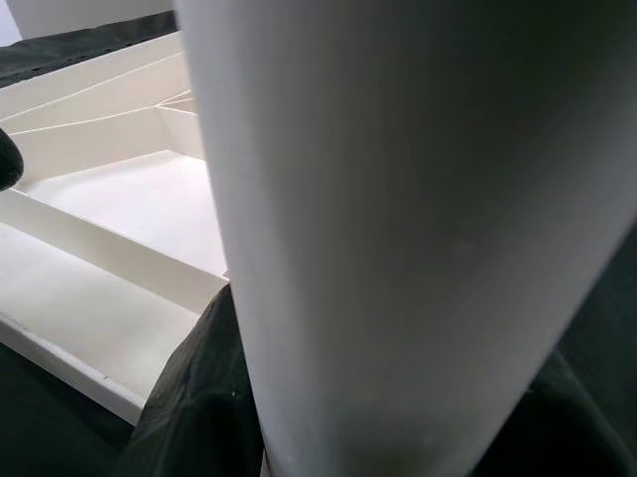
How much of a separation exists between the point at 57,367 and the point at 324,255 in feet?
0.409

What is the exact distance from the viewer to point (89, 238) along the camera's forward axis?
0.618ft

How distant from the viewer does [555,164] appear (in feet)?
0.153

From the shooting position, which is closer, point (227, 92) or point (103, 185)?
point (227, 92)

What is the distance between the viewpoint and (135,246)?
0.566ft

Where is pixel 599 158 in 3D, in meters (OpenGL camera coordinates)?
(0.035, 0.009, -0.049)

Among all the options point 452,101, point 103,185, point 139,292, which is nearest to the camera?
point 452,101

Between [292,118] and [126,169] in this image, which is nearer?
[292,118]

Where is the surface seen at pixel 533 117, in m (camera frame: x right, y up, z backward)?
(0.023, 0.012, -0.043)

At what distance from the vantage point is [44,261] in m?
0.199

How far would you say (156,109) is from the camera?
0.931 feet

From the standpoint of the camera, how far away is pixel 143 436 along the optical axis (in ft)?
0.185

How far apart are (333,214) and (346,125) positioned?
1.1cm

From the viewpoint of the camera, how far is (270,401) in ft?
0.201

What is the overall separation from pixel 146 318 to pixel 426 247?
14.8cm

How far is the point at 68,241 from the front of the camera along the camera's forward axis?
199mm

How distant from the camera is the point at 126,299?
0.176m

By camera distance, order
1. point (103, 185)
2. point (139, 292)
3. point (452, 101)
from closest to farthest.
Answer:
point (452, 101) → point (139, 292) → point (103, 185)

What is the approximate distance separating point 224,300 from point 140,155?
24.7cm

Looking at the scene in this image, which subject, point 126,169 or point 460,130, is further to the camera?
point 126,169

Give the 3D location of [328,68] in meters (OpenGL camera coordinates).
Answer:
(0.001, 0.018, -0.043)
